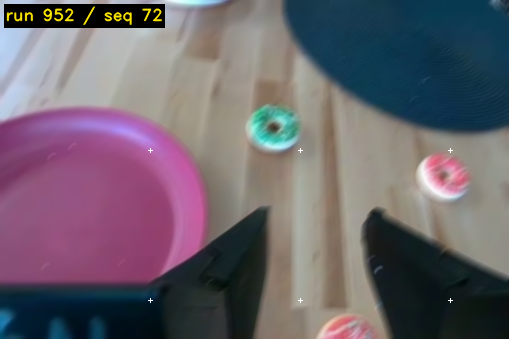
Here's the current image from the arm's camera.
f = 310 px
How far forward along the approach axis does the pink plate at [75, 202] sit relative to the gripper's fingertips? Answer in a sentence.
Looking down the gripper's axis, the fingertips are behind the pink plate at [75, 202] by 11.5 cm.

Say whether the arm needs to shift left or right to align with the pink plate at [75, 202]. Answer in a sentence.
For alignment with the pink plate at [75, 202], the direction of travel is left.

